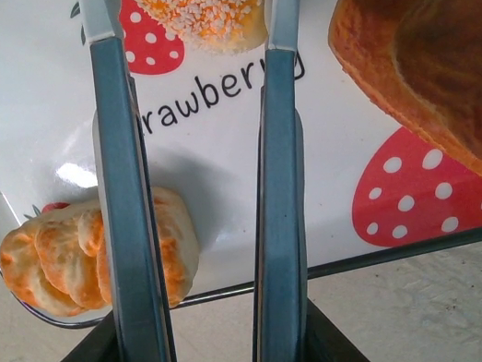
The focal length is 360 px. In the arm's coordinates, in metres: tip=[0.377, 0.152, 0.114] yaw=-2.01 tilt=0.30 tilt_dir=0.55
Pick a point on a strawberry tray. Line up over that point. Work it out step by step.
Strawberry tray: at (5, 94)
Going straight down, the gripper lands at: (214, 308)
Offset right in the picture ≈ -0.158 m
Offset up in the picture ≈ 0.047 m
Picture right, in the arm's axes = (cos(yaw), sin(yaw)) = (cos(-2.01), sin(-2.01)) = (-0.425, -0.905)
Picture up, in the arm's axes = (-sin(yaw), cos(yaw)) = (0.905, -0.425)
Move = offset right × picture right + offset up × picture up = -0.158 × (-0.425, -0.905) + 0.047 × (0.905, -0.425) = (0.110, 0.123) m
Goal = tip + move = (0.377, 0.152) + (0.110, 0.123) = (0.487, 0.275) m
Length of the move = √(0.110² + 0.123²) = 0.165 m
Lined up before the move (within 0.02 m)? 0.165 ≥ 0.02, so no
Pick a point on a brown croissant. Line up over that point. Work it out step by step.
Brown croissant: at (417, 32)
Going straight down, the gripper lands at: (214, 308)
Offset right in the picture ≈ 0.051 m
Offset up in the picture ≈ 0.070 m
Picture right, in the arm's axes = (cos(yaw), sin(yaw)) = (cos(-2.01), sin(-2.01)) = (-0.425, -0.905)
Picture up, in the arm's axes = (-sin(yaw), cos(yaw)) = (0.905, -0.425)
Move = offset right × picture right + offset up × picture up = 0.051 × (-0.425, -0.905) + 0.070 × (0.905, -0.425) = (0.042, -0.076) m
Goal = tip + move = (0.377, 0.152) + (0.042, -0.076) = (0.419, 0.076) m
Length of the move = √(0.042² + (-0.076)²) = 0.087 m
Lined up before the move (within 0.02 m)? 0.087 ≥ 0.02, so no
